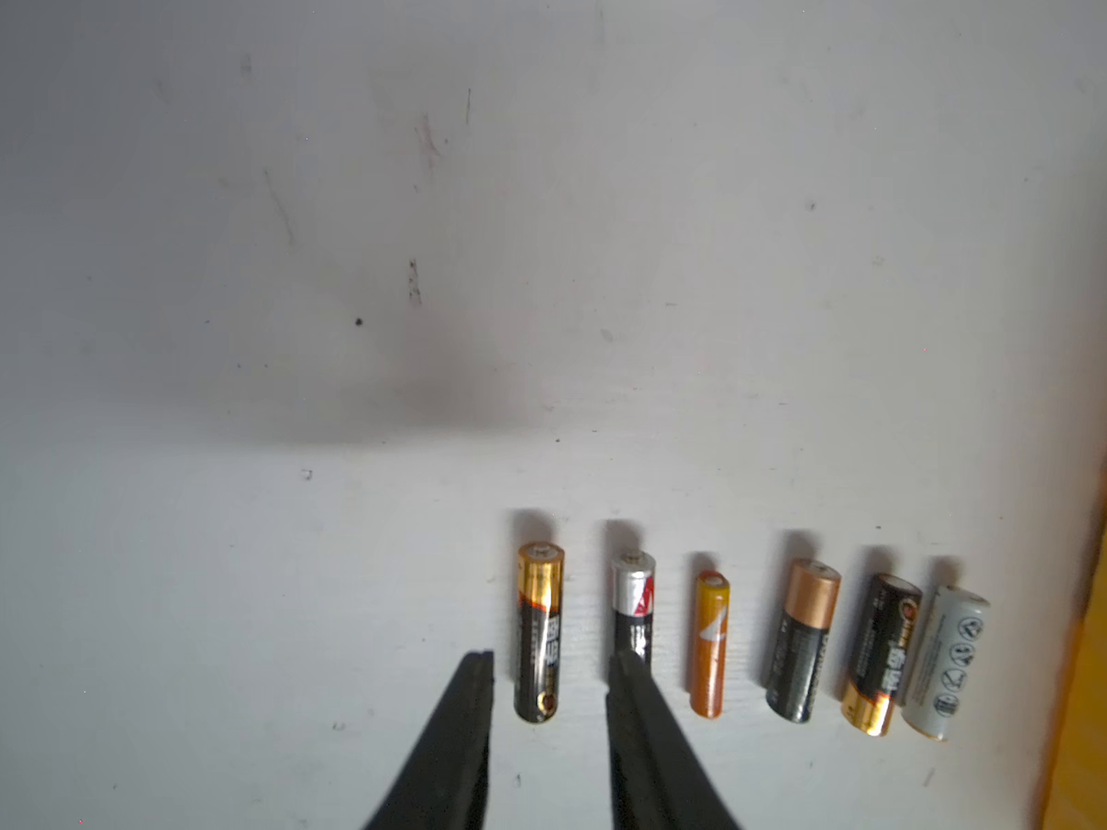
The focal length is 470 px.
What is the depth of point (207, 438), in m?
0.131
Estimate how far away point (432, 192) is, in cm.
13.0
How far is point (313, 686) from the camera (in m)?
0.144
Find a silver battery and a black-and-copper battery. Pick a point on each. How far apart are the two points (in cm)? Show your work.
Silver battery: pixel (955, 624), depth ≈ 15.7 cm
Black-and-copper battery: pixel (876, 667), depth ≈ 15.5 cm
Gap in the image plane ≈ 3.1 cm
Depth gap = 15.7 - 15.5 = 0.2 cm
Total distance = √(gap in the image plane² + depth gap²) = √(3.1² + 0.2²) = 3.1 cm
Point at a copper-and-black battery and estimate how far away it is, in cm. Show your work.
Pixel: (812, 580)
Edge pixels: (786, 718), (818, 562)
Size in the image = √((818 - 786)² + (718 - 562)²) = 159 px
Real size ≈ 5.0 cm
Depth = focal length × real size / size in the image = 470 × 5.0 / 159 = 14.8 cm
